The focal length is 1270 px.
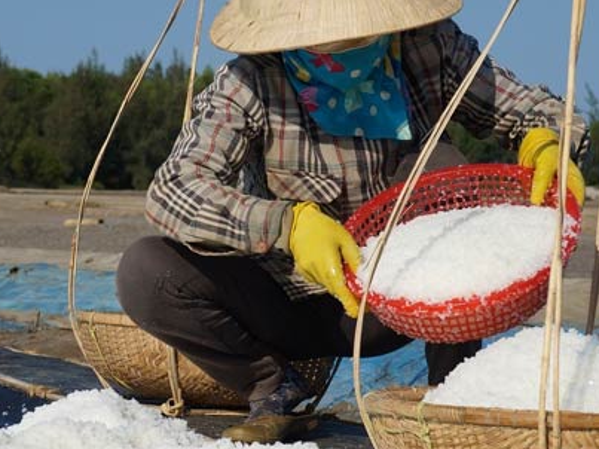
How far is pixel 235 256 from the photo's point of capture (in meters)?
2.42

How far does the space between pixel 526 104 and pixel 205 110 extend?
615 mm

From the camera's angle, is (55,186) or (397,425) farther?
(55,186)

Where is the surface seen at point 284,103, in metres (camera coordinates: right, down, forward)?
(-0.03, -0.23, 2.40)

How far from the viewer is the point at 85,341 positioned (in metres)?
3.11

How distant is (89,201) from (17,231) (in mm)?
6316

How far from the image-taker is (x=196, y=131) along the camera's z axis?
233 cm

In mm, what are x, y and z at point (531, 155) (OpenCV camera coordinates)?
(410, -122, 2271)

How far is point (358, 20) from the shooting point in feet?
7.28

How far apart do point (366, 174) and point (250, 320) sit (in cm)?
36

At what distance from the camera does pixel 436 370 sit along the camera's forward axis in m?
2.48

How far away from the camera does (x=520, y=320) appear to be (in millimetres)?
2051

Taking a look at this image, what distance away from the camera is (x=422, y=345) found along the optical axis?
3588mm

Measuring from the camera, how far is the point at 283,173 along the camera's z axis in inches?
95.8

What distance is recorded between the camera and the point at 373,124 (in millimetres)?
2422

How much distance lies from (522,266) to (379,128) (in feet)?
1.76

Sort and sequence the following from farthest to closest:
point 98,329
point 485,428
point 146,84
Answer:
point 146,84, point 98,329, point 485,428

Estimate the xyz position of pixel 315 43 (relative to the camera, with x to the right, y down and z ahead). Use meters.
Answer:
(0.03, -0.31, 2.20)

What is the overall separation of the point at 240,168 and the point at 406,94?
14.3 inches

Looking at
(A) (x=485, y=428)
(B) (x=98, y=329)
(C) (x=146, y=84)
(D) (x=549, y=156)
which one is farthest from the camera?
(C) (x=146, y=84)

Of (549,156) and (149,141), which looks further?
(149,141)

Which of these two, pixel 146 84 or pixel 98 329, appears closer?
pixel 98 329

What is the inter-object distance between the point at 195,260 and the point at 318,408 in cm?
104
